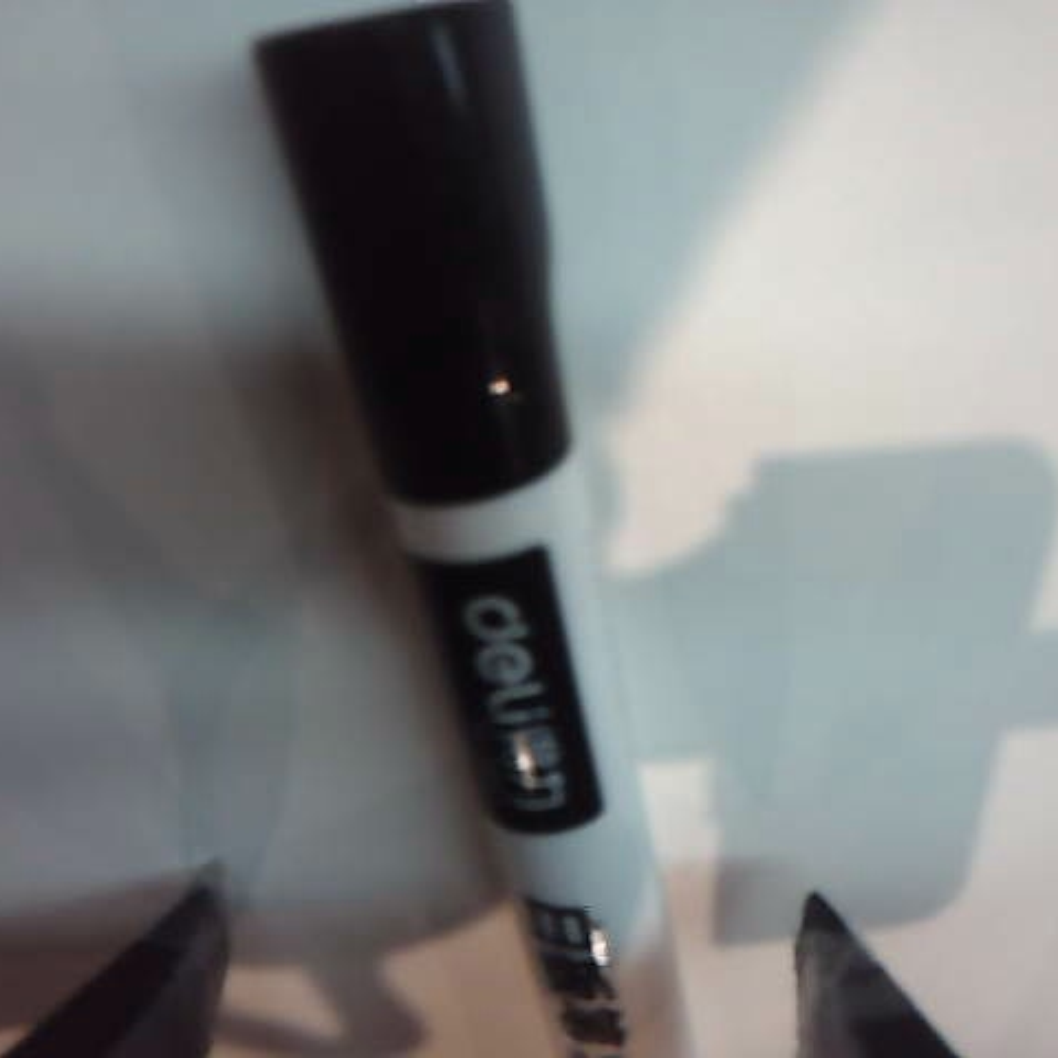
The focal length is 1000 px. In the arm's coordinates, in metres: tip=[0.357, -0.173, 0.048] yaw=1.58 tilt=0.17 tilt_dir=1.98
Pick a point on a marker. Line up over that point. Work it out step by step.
Marker: at (400, 109)
Where the gripper would land: (505, 932)
Error right in the picture: about -0.005 m
Error up in the picture: about 0.072 m
Picture right, in the arm's axes = (cos(yaw), sin(yaw)) = (cos(1.58), sin(1.58)) = (-0.009, 1.000)
Picture up, in the arm's axes = (-sin(yaw), cos(yaw)) = (-1.000, -0.009)
Move = error right * picture right + error up * picture up = -0.005 * (-0.009, 1.000) + 0.072 * (-1.000, -0.009) = (-0.072, -0.006) m
New position = tip + move = (0.357, -0.173) + (-0.072, -0.006) = (0.285, -0.179) m
Distance to move = sqrt((-0.072)^2 + (-0.006)^2) = 0.072 m
Lined up before moving (within 0.02 m)? 0.072 >= 0.02, so no
